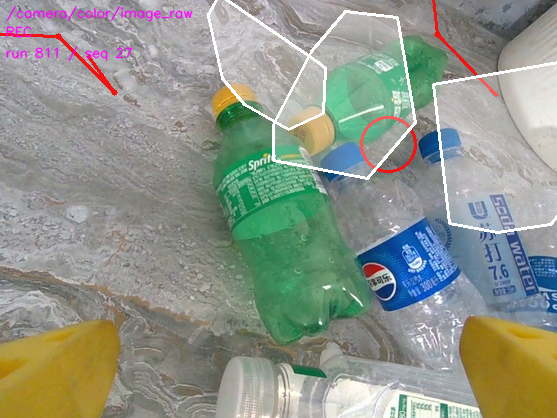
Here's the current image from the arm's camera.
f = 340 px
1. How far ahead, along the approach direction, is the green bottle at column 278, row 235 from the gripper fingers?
Still 8.4 centimetres.
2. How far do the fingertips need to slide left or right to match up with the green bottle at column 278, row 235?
0.4 centimetres left, approximately.
